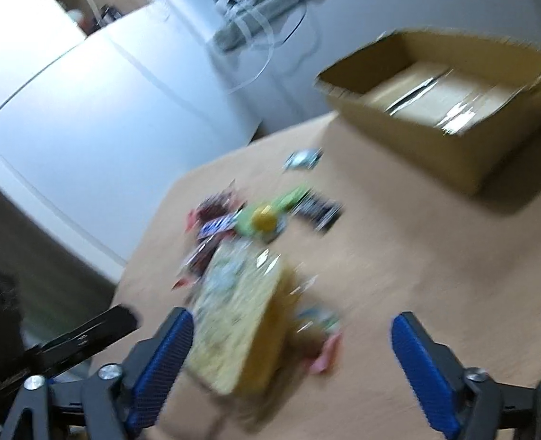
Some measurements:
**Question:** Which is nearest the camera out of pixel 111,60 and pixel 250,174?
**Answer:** pixel 250,174

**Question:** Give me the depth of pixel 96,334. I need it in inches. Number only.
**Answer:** 5.3

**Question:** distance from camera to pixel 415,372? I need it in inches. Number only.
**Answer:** 3.1

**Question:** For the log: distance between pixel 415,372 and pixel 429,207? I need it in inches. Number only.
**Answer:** 6.2

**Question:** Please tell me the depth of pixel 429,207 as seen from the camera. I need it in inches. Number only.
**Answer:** 8.0

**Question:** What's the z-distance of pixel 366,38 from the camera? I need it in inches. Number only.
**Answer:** 23.8

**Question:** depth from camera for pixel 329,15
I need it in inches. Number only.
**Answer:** 23.1

